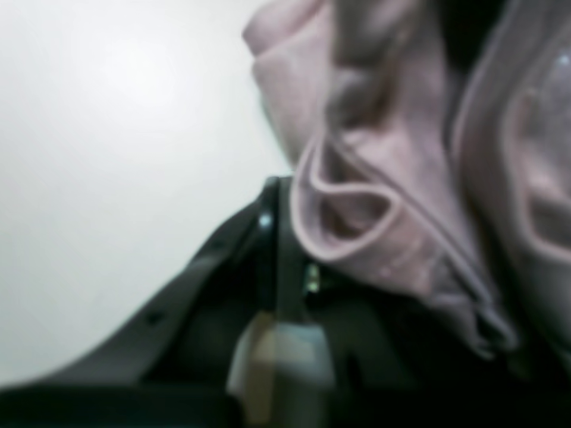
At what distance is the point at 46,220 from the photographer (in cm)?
9.3

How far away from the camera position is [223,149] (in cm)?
9.9

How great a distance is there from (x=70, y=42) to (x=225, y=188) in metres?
0.059

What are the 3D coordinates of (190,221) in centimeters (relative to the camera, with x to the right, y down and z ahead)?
(-3.0, 0.2, 10.0)

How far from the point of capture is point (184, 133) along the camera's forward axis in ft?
0.319

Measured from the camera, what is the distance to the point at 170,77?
95mm

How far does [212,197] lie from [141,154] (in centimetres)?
2.4

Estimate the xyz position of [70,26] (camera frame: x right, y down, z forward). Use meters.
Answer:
(-0.060, -0.052, 0.090)

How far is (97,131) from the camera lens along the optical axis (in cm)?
9.4

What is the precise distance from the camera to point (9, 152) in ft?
0.297

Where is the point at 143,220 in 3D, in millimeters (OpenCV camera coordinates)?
(-43, 2, 98)

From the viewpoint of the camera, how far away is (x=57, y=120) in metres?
0.092

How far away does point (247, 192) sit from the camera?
102mm

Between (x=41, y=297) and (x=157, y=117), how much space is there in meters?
0.063

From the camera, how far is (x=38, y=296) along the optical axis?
0.095m

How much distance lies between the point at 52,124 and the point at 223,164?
49mm

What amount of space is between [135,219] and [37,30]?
0.191 ft

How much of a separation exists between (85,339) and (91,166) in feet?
0.172
